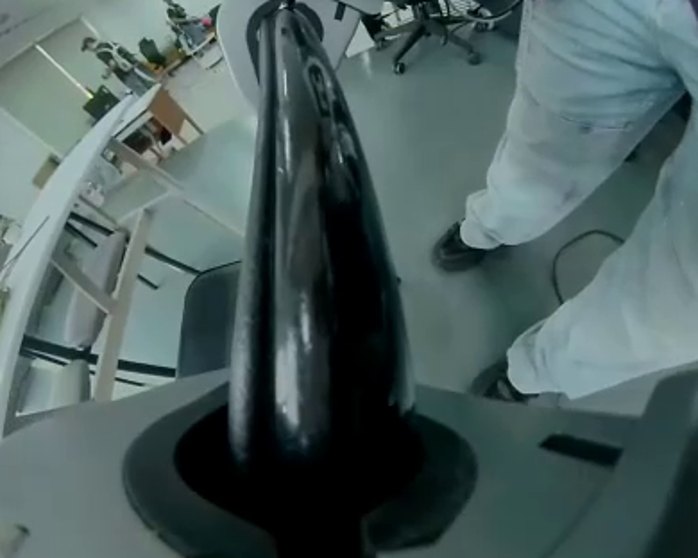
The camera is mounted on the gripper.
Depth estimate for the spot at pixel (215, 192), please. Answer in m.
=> 1.478 meters
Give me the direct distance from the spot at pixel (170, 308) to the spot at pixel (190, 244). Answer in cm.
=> 39.2 centimeters
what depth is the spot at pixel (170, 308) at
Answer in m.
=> 1.218 meters
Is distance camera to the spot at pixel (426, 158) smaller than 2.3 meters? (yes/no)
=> Yes
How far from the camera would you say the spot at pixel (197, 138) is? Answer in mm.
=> 1905 millimeters
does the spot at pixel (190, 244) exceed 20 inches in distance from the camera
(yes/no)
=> Yes
